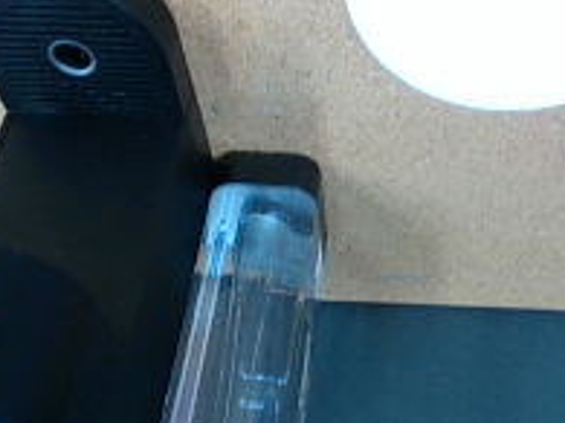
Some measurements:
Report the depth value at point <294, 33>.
54.7 centimeters

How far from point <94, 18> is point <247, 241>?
18.5 centimeters

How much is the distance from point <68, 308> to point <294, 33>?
22.7 centimeters

